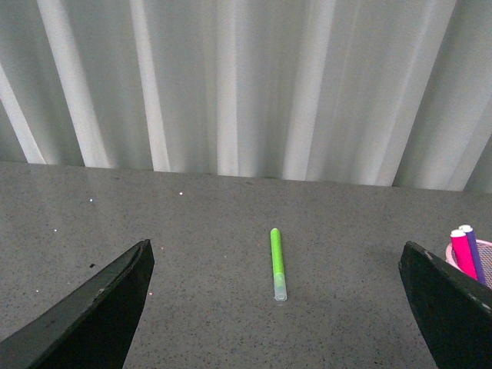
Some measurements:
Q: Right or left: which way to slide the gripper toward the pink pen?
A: right
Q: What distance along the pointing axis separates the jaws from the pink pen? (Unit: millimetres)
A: 180
